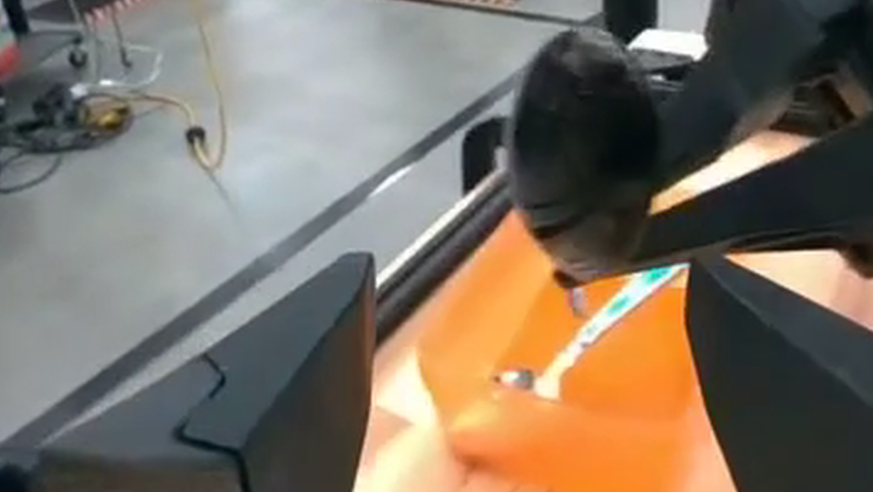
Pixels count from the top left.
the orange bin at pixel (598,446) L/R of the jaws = right
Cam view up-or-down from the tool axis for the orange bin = down
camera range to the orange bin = 33 centimeters
